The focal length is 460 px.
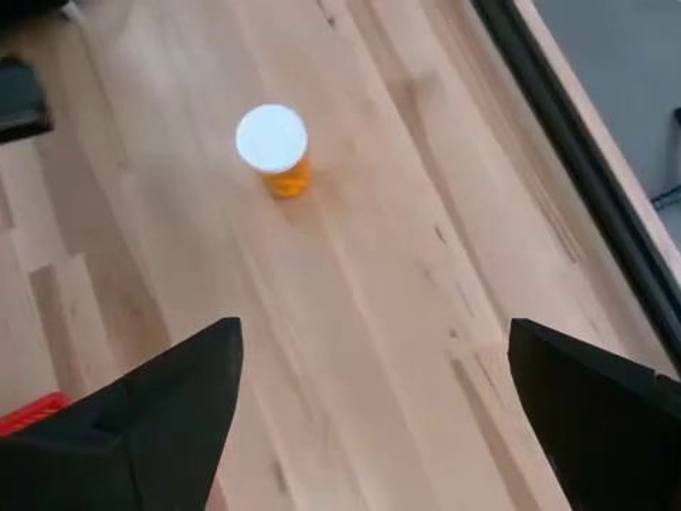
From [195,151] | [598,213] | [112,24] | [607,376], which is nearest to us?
[607,376]

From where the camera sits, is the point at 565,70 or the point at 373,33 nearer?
the point at 565,70

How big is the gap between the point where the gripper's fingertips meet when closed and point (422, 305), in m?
0.227

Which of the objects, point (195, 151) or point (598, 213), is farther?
point (195, 151)

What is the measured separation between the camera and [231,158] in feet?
1.181

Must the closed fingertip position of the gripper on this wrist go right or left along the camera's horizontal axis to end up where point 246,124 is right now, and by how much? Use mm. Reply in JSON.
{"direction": "left", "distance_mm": 70}

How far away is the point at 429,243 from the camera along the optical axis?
34.0 centimetres

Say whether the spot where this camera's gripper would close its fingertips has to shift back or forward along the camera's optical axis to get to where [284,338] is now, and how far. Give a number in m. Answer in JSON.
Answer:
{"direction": "forward", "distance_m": 0.221}

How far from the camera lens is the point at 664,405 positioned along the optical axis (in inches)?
2.59

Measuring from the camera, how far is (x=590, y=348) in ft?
0.289

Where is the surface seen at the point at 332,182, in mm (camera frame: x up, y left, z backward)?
(56, 6, -353)

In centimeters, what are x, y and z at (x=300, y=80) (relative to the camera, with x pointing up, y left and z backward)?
(14.1, 3.3, -37.1)

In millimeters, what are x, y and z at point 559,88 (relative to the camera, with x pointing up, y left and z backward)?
(125, -165, -346)

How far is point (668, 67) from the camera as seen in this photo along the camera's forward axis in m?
1.270

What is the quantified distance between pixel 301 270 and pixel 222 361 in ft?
0.823

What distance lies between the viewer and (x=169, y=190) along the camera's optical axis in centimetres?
35.7

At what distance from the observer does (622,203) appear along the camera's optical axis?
0.323 metres

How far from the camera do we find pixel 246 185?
355mm

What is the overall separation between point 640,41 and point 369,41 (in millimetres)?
1299

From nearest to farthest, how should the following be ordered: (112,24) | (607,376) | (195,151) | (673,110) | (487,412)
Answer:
(607,376) → (487,412) → (195,151) → (112,24) → (673,110)

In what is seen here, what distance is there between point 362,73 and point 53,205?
0.874 ft

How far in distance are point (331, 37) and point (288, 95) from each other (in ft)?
0.204

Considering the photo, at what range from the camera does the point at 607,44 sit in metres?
1.292

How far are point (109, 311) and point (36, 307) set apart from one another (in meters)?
0.058

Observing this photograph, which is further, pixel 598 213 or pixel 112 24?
pixel 112 24

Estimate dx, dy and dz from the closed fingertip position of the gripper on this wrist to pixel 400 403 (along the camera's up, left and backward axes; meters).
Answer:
(-0.084, -0.032, -0.209)

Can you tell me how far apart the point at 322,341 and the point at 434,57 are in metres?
0.241
